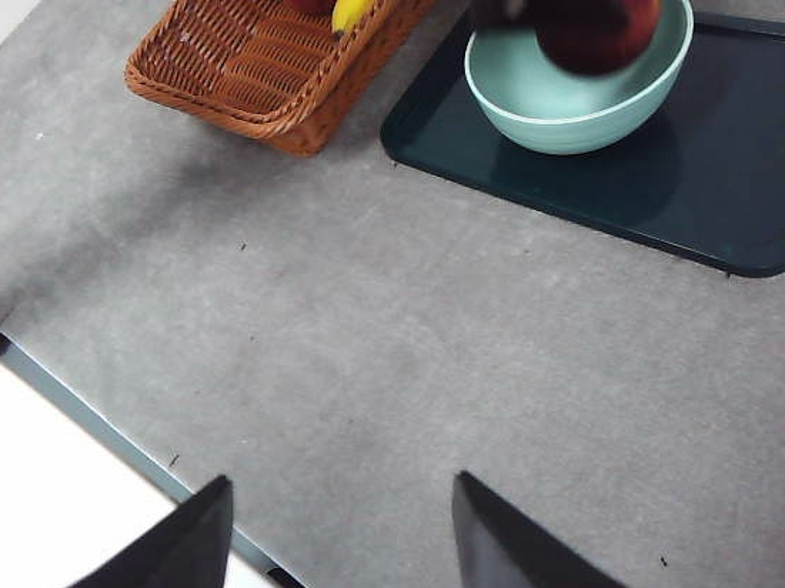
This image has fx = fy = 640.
Input: I need to know whether the black tray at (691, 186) is less than 60 cm from the hand's fingertips. Return a boolean.
Output: true
Input: In the end effector's frame, what displacement reaches the teal bowl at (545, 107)?
Output: right: 13.1 cm, up: 6.2 cm, forward: 33.4 cm
